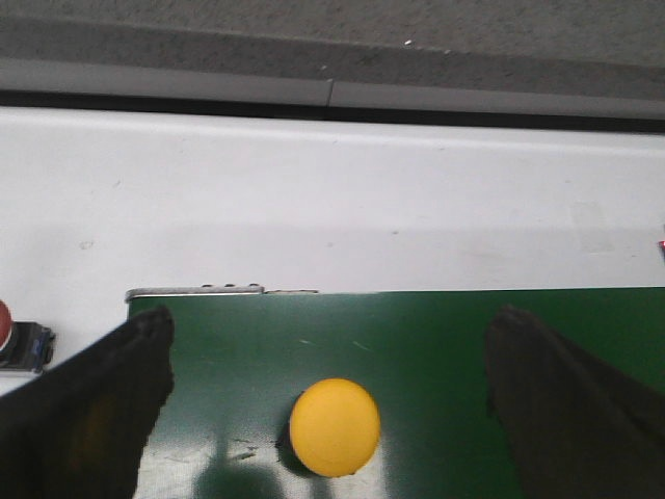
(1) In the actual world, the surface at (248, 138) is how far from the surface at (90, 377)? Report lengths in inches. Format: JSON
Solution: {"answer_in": 14.4}
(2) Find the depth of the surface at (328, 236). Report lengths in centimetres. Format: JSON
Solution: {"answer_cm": 39.8}
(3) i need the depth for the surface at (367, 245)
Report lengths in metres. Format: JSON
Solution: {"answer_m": 0.398}
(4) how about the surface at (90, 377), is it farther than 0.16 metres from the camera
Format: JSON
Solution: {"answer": false}
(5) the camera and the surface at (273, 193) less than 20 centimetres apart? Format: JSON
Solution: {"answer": false}
